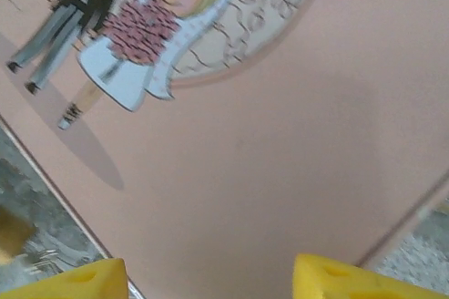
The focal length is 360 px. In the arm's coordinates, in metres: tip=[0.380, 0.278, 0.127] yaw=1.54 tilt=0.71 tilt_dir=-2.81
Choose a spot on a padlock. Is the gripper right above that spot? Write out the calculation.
Padlock: at (0, 231)
Going straight down, the gripper lands at: (229, 264)
Error right in the image ≈ -0.122 m
Error up in the image ≈ 0.010 m
Image right, in the arm's axes = (cos(yaw), sin(yaw)) = (cos(1.54), sin(1.54)) = (0.031, 1.000)
Image up, in the arm's axes = (-sin(yaw), cos(yaw)) = (-1.000, 0.031)
Move = error right × image right + error up × image up = -0.122 × (0.031, 1.000) + 0.010 × (-1.000, 0.031) = (-0.014, -0.122) m
New position = tip + move = (0.380, 0.278) + (-0.014, -0.122) = (0.366, 0.156) m
Length of the move = √((-0.014)² + (-0.122)²) = 0.123 m
Lined up (within 0.02 m)? 0.123 ≥ 0.02, so no
